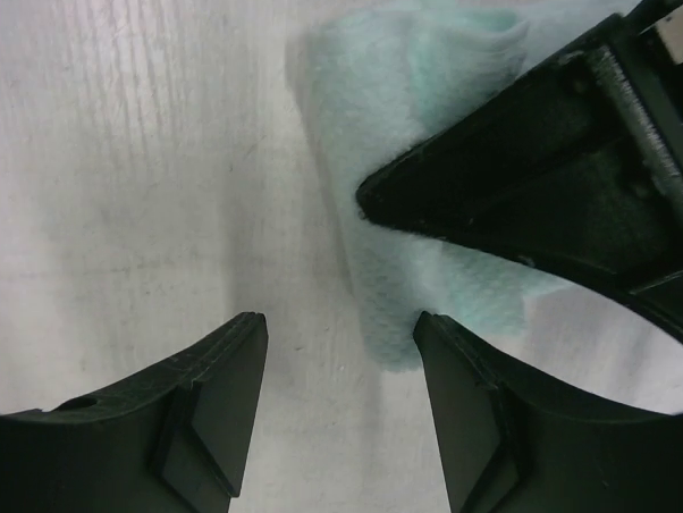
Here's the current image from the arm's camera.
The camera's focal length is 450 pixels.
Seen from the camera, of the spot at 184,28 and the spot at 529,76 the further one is the spot at 184,28.
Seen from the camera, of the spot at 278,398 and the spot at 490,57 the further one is the spot at 278,398.
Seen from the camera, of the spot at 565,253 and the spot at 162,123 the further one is the spot at 162,123.
